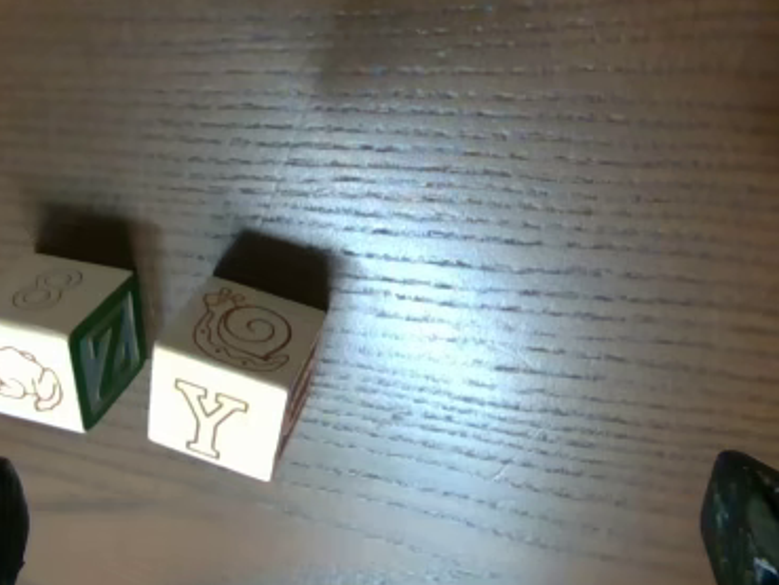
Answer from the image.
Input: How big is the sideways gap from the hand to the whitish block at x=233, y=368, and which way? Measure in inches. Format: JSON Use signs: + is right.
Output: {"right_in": -0.9}
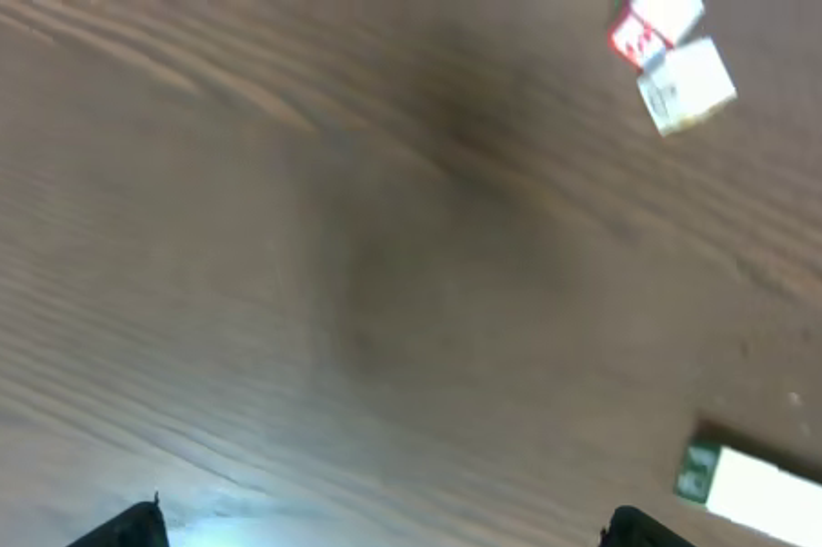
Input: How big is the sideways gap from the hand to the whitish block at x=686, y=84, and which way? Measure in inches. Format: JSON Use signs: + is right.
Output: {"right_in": 6.0}
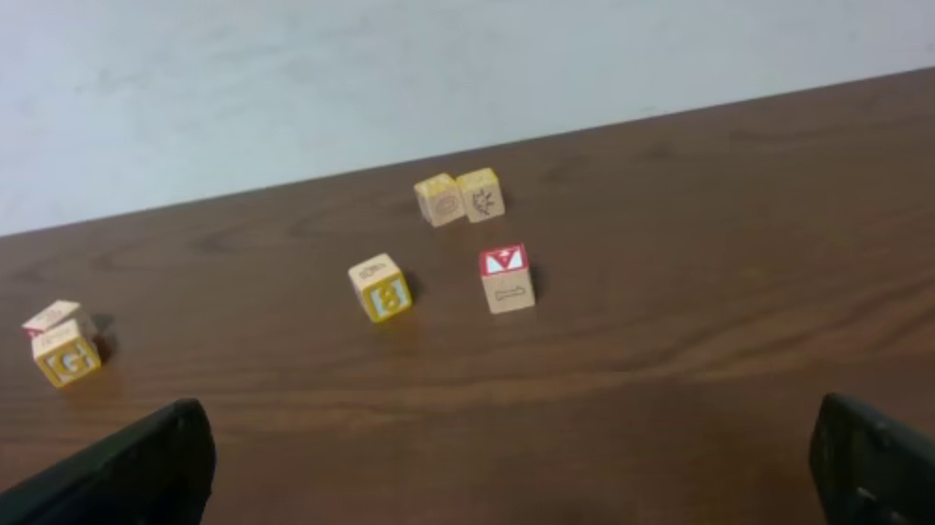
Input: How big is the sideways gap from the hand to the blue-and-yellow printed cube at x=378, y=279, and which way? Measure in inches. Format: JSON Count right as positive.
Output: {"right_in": -3.2}
